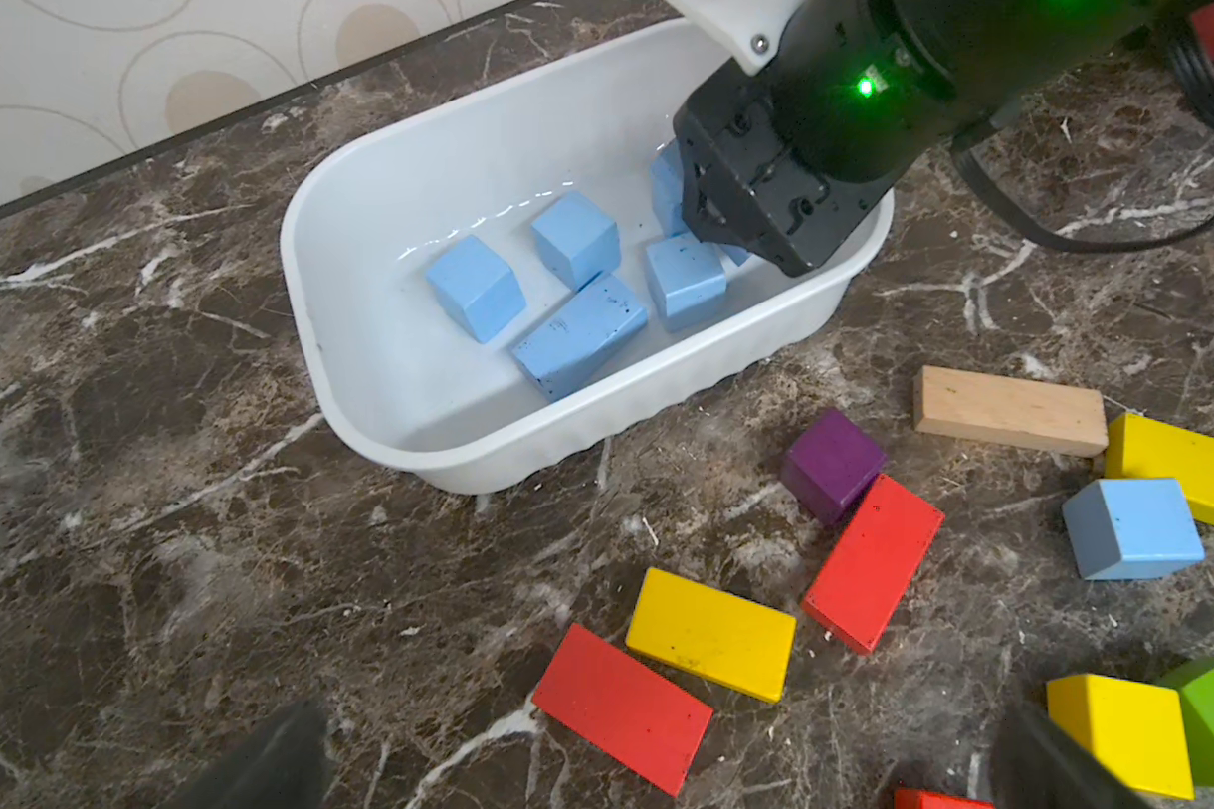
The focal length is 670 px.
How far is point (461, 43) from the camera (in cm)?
43.5
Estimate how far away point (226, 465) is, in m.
0.306
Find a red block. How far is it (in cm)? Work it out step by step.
Position in the image: (603, 696)
Edge pixels: (551, 661), (693, 752)
Apparent span = √((693 − 551)² + (752 − 661)²) = 169 px
Actual span ≈ 5.9 cm
Distance = focal length × actual span ÷ apparent span = 670 × 5.9 ÷ 169 = 23.4 cm
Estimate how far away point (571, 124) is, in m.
0.343
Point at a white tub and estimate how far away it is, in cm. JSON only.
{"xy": [431, 401], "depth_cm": 31.4}
